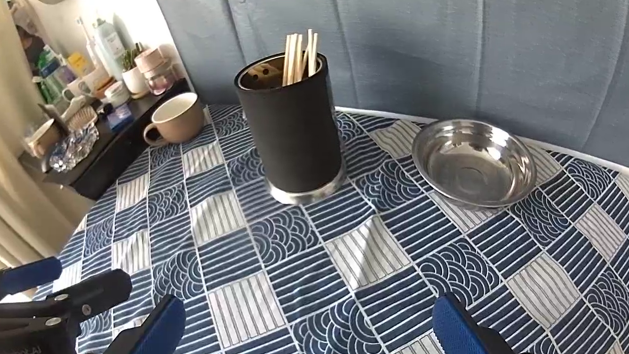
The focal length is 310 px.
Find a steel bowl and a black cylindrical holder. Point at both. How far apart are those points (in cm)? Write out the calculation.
Steel bowl: at (476, 164), depth ≈ 38.4 cm
Black cylindrical holder: at (293, 127), depth ≈ 32.9 cm
Difference across the image ≈ 25.1 cm
Depth difference = 38.4 - 32.9 = 5.5 cm
Distance = √(difference across the image² + depth difference²) = √(25.1² + 5.5²) = 25.7 cm
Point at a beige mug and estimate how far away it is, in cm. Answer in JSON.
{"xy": [177, 120], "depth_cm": 51.7}
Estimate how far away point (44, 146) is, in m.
0.560
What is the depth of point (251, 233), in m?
0.389
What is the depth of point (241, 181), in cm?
45.8
